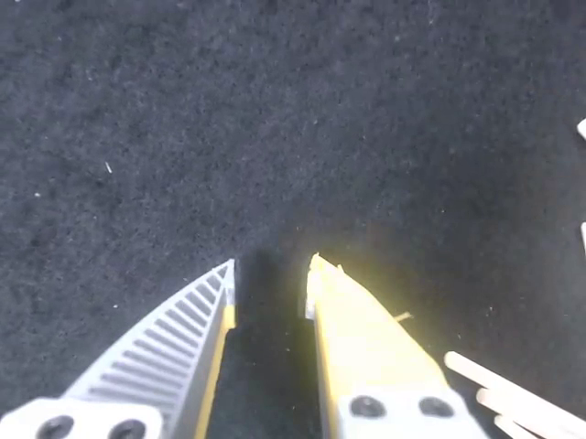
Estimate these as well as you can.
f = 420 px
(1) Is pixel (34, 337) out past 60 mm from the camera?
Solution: yes
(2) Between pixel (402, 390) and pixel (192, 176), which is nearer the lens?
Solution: pixel (402, 390)
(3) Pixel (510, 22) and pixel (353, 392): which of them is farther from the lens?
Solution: pixel (510, 22)
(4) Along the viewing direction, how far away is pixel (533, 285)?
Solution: 143 mm
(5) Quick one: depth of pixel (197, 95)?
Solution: 129 mm
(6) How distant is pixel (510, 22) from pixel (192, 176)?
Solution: 117 mm
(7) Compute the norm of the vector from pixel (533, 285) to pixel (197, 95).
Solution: 129 mm
